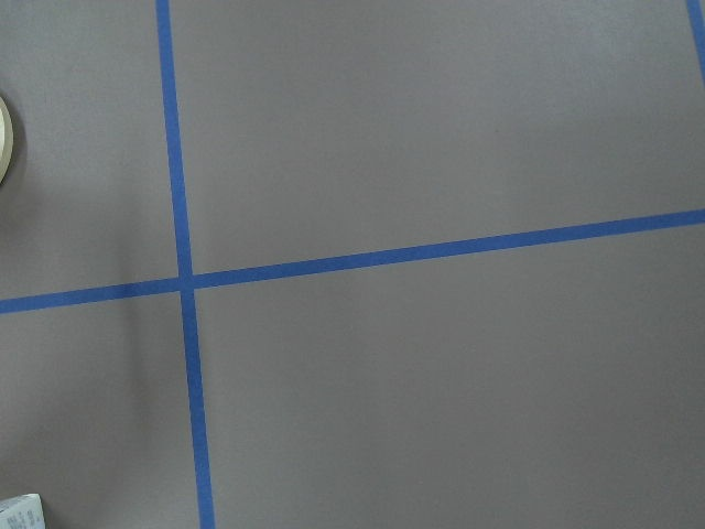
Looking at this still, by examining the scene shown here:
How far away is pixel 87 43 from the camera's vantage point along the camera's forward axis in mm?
387

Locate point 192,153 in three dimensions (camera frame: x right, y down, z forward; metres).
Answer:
(-0.118, -0.083, 0.376)

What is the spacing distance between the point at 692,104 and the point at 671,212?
8.4 cm

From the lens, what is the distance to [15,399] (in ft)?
1.17

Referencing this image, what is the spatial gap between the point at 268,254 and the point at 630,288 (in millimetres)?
256

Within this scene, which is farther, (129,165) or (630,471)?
(129,165)

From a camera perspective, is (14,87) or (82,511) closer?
(82,511)

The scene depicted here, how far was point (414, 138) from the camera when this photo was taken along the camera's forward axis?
374 mm

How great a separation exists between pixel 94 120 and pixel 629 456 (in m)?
0.45

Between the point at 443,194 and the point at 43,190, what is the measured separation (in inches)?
11.50

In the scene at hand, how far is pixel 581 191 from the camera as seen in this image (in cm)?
36.7

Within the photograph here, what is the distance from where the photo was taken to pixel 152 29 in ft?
1.27

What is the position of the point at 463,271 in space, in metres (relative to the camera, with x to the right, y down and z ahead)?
(0.078, 0.003, 0.362)

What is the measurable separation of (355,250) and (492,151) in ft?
0.41

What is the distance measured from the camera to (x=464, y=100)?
1.236 ft

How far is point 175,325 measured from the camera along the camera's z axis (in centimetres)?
36.2

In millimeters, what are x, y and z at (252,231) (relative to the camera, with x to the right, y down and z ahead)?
(-72, -26, 368)

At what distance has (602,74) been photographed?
0.38 metres

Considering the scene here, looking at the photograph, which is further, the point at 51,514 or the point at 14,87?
the point at 14,87

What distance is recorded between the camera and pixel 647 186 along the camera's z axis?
1.203 feet

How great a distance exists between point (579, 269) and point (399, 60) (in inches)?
7.91
